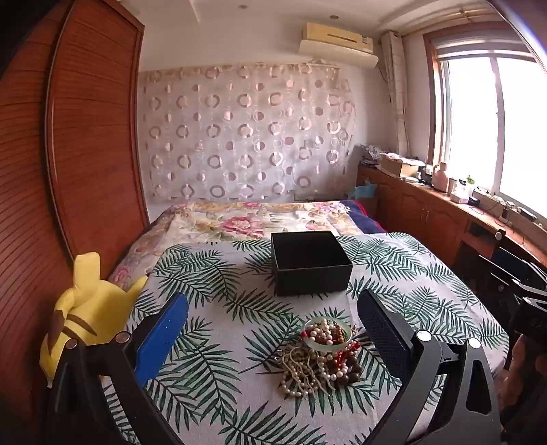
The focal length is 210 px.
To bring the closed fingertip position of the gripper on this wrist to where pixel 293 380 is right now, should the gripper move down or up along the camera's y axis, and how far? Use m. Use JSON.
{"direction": "down", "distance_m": 0.145}

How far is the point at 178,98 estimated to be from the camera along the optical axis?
168.0 cm

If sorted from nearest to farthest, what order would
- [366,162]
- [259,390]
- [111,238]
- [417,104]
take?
[259,390]
[111,238]
[417,104]
[366,162]

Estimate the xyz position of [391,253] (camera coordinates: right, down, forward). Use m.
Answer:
(0.294, 0.049, 0.462)

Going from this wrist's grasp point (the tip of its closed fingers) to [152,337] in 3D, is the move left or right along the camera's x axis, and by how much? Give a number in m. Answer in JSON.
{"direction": "left", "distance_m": 0.049}

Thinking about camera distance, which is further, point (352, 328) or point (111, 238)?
point (111, 238)

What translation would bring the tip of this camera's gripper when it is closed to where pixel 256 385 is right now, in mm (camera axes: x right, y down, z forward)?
(-19, 149, 74)

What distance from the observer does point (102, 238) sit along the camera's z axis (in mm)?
760

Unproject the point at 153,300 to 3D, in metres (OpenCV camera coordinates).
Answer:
(-0.218, 0.122, 0.324)

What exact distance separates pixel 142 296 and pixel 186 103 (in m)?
2.11

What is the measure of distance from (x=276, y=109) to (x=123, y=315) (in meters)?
2.13

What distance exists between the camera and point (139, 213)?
1168 millimetres

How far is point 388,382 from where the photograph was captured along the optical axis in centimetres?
18.9

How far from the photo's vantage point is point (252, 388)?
0.20 meters

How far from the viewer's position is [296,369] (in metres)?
0.22

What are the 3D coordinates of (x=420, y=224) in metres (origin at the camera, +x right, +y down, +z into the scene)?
(1.173, -0.067, 1.381)

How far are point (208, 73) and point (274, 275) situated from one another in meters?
2.21

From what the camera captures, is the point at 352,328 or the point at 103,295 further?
the point at 103,295

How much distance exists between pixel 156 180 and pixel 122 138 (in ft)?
3.94

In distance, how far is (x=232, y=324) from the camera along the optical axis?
0.963ft

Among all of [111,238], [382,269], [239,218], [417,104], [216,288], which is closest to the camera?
[216,288]

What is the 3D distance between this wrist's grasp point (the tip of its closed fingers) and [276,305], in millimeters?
217

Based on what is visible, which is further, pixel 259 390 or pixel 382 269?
pixel 382 269

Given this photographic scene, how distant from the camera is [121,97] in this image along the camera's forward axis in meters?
0.76

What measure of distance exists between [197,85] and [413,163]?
2.23m

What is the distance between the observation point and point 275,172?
2191mm

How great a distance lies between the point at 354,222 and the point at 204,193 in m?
1.58
